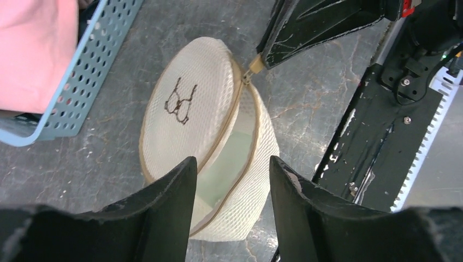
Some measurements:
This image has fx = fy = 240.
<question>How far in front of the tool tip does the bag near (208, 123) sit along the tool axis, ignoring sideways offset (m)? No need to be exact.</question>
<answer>0.05 metres</answer>
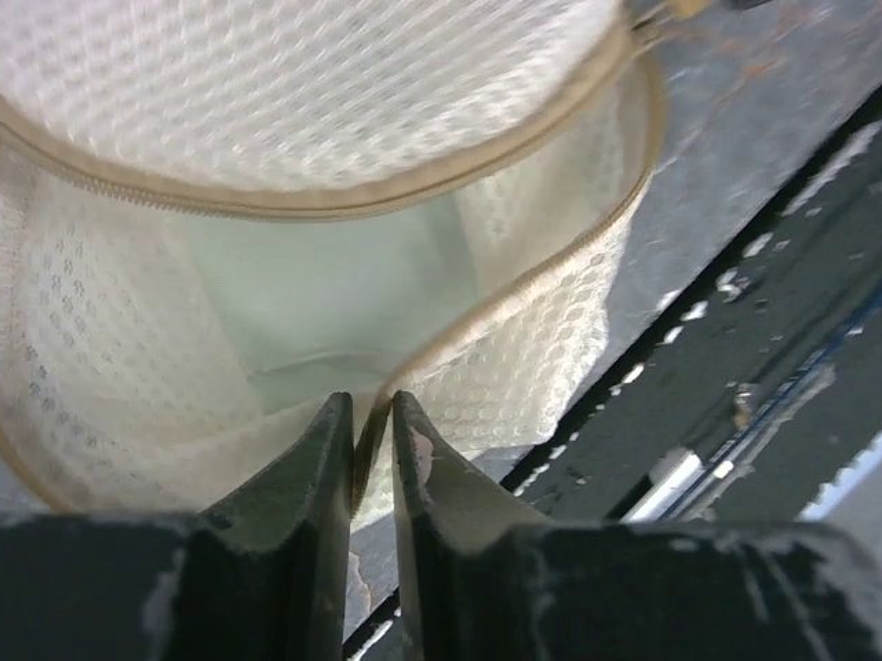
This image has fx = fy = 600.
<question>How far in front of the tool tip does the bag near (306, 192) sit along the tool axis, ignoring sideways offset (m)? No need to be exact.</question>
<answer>0.01 metres</answer>
